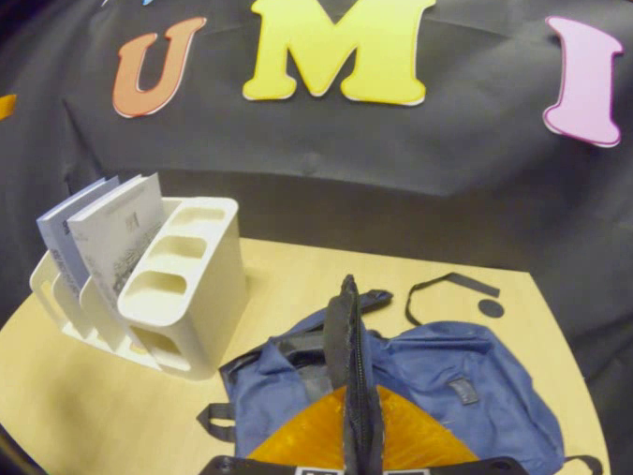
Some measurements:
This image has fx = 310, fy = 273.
Is the surface at column 304, row 280 less than 50 inches out from the lens?
[A] Yes
[B] No
A
Is the surface at column 581, row 419 less than 5.4 inches out from the lens?
[A] Yes
[B] No
B
Is the surface at column 562, row 452 less than 4.1 inches out from the lens?
[A] Yes
[B] No
B
Is the surface at column 298, row 133 less than 10 inches out from the lens?
[A] Yes
[B] No
B
Is the surface at column 188, row 346 less than 20 inches out from the lens?
[A] Yes
[B] No
A
Is the surface at column 325, row 204 less than 46 inches out from the lens?
[A] No
[B] Yes
B
Tell me the distance from the viewpoint to the surface at column 373, row 86.
[A] 38.9 inches
[B] 20.0 inches
[C] 5.3 inches
[D] 10.3 inches
B
Could you tell me how far apart the surface at column 581, row 419 and the surface at column 188, row 346 really are?
[A] 22.5 inches
[B] 6.6 inches
[C] 41.5 inches
[D] 12.2 inches
A
